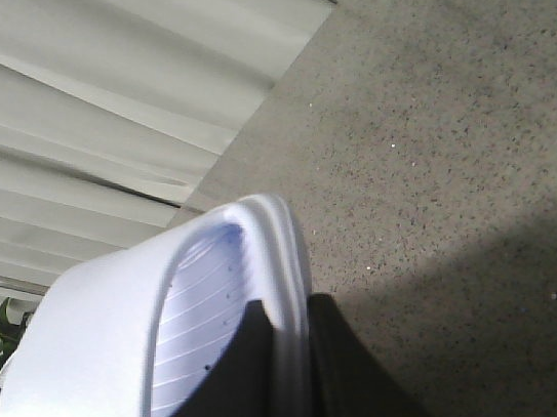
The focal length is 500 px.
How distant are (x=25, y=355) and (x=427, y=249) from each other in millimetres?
245

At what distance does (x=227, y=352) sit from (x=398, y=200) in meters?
0.31

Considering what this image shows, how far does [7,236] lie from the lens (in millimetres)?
1213

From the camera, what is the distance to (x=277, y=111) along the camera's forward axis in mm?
692

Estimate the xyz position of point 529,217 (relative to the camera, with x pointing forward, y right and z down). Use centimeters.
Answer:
(26.8, 13.5, 0.5)

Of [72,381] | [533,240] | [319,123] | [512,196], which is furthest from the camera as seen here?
[319,123]

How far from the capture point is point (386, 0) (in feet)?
1.63

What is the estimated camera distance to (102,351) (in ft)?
0.48

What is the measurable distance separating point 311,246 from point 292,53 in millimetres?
330

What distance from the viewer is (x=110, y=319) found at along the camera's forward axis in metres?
0.15

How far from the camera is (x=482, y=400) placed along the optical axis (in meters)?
0.26

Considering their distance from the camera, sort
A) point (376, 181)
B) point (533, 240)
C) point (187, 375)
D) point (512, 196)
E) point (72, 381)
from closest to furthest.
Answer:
point (72, 381) < point (187, 375) < point (533, 240) < point (512, 196) < point (376, 181)

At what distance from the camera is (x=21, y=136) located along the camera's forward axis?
0.89 m

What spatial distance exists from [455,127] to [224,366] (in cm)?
30.1

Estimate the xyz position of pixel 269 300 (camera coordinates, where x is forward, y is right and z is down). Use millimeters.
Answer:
(106, -2, 19)

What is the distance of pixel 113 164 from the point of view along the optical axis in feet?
3.14

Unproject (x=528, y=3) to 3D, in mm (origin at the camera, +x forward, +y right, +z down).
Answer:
(316, 159, -131)

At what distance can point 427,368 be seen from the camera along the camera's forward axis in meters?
0.30

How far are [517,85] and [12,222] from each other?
1.14 m

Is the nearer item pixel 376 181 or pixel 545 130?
pixel 545 130

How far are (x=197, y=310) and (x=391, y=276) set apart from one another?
0.686 feet

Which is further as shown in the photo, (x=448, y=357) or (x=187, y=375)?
(x=448, y=357)

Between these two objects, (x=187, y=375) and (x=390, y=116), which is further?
(x=390, y=116)
